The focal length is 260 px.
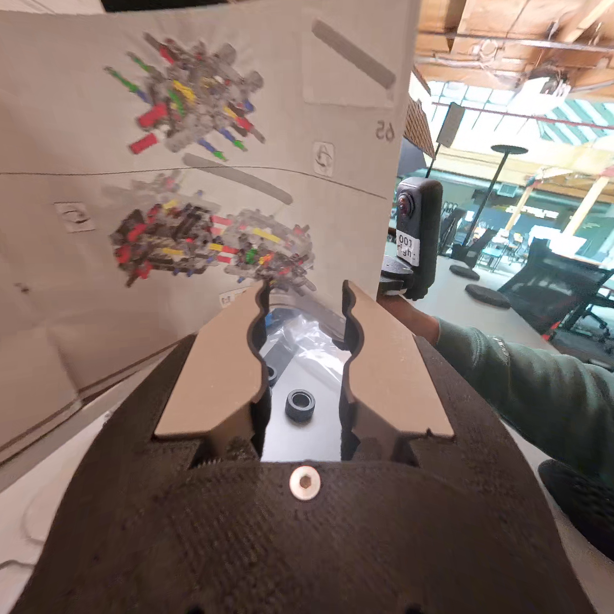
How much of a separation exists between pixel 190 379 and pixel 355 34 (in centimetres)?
16.0

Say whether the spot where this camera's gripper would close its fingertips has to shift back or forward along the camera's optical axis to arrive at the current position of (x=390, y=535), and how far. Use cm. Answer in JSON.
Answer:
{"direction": "back", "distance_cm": 10.9}

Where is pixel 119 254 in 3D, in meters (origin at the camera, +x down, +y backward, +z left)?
(-0.034, -0.169, 0.122)

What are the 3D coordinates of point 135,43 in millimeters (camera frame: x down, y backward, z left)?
(-141, -137, 91)

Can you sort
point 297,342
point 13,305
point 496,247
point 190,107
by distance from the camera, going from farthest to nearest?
point 496,247, point 297,342, point 190,107, point 13,305

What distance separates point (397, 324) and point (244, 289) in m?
0.16

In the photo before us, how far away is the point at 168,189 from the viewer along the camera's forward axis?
177 millimetres

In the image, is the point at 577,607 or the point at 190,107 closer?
the point at 577,607

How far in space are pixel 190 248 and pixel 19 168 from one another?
9.1 cm

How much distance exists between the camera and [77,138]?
15.4 centimetres

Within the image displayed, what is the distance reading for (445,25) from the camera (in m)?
3.75

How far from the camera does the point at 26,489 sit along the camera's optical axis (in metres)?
0.23

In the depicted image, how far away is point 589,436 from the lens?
272 millimetres

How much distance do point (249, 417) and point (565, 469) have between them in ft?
1.72

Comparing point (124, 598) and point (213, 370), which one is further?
point (213, 370)

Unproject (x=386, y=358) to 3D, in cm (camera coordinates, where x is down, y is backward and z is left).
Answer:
(1.7, -8.4, -2.6)

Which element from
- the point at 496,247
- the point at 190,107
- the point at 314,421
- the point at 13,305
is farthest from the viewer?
the point at 496,247

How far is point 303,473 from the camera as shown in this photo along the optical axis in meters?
0.05

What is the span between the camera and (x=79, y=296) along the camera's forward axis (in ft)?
0.49

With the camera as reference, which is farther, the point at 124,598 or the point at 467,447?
the point at 467,447

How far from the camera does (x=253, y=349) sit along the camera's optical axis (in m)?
0.09

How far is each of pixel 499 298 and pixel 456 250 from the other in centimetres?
330.8

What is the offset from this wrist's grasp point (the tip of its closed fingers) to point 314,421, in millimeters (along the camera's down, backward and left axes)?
(183, -227, -11)

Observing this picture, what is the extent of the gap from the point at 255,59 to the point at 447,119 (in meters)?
2.99

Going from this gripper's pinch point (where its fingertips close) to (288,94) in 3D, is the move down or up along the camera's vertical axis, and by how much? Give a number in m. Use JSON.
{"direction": "up", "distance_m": 0.105}

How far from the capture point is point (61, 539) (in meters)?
0.05

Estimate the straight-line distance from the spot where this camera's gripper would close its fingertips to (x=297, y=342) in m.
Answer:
0.37
